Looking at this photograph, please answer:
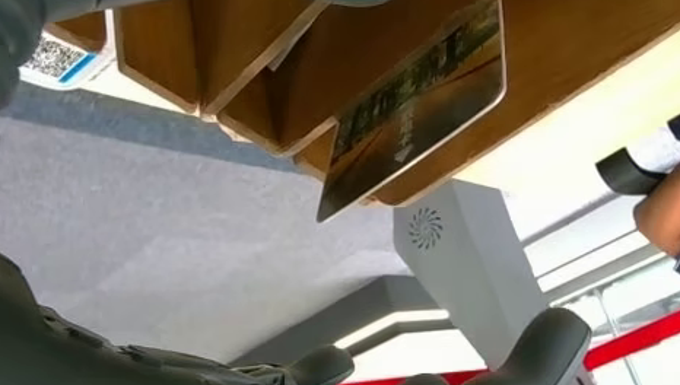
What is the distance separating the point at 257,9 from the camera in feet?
0.50

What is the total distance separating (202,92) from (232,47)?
15 mm

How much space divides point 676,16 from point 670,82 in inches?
14.95

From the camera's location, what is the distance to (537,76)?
0.489 ft

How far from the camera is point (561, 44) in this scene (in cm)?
14.5

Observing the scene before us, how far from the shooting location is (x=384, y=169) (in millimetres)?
127

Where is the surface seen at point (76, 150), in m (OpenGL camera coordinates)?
(-0.695, 0.111, -1.771)

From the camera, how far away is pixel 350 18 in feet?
0.53

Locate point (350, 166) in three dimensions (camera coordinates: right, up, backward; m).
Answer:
(0.003, 0.006, -0.141)

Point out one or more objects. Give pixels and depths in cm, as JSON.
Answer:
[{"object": "picture-printed card", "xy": [420, 105], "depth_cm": 13.2}]

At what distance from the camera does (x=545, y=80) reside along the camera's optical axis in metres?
0.15

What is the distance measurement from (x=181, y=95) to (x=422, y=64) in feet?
0.20

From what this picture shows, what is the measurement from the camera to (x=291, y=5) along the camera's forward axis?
14.3 centimetres

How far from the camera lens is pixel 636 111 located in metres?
0.49
